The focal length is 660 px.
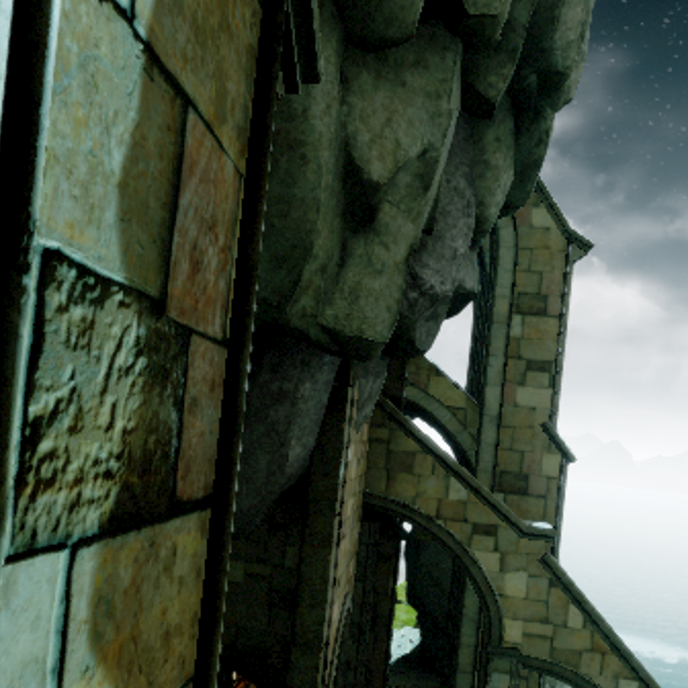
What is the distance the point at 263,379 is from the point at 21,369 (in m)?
9.90

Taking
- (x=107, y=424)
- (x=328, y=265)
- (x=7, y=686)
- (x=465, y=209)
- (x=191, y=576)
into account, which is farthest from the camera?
(x=465, y=209)

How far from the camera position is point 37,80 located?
1.27m

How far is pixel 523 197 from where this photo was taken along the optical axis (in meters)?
14.9

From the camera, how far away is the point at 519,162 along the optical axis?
1456 cm

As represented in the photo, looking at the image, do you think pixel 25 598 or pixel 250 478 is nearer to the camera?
pixel 25 598

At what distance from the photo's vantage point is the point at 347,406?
471 inches

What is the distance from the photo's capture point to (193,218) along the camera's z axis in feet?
7.28

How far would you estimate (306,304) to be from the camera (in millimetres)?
10349

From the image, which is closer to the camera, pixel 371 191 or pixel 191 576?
pixel 191 576

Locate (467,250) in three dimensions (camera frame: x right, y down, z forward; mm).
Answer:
(2451, -1763, 13469)

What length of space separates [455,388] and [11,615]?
62.6ft

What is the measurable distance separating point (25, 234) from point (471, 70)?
12599 millimetres

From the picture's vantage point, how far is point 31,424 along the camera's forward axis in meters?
1.38

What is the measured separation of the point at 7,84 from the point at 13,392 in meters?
0.56

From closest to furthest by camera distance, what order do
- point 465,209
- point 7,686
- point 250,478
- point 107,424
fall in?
point 7,686 < point 107,424 < point 250,478 < point 465,209

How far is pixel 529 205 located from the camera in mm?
20434

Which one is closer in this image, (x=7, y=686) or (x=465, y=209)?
(x=7, y=686)

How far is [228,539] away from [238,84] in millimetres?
1740

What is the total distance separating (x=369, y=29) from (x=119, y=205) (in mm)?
9959

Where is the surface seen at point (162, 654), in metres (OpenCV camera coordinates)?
(-0.63, 1.08, 2.13)

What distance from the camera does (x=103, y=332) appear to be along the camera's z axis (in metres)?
1.66

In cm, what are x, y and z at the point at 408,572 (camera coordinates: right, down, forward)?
(263, 942, 2586)
